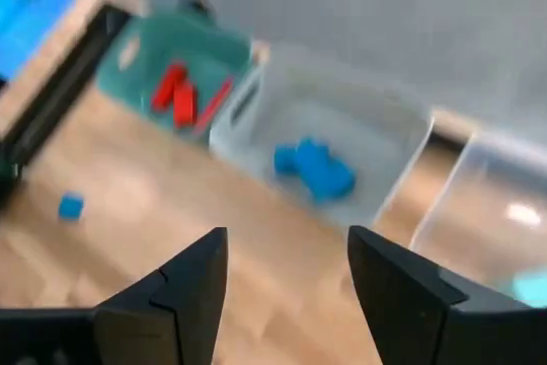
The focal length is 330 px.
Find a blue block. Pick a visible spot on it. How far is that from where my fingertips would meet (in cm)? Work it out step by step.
Where the fingertips would meet: pixel (292, 239), depth ≈ 10.9 cm
Blue block: pixel (70, 207), depth ≈ 48.9 cm
Ahead = object depth − fingertip depth = 48.9 − 10.9 = 38.0 cm
Right of the fingertips ≈ -29.5 cm
Down from the fingertips ≈ 1.7 cm
Distance = √(ahead² + right² + down²) = √(38.0² + (-29.5)² + 1.7²) = 48.1 cm
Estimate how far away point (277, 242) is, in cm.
39.2
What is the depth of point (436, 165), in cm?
36.5
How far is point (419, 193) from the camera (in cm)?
36.2
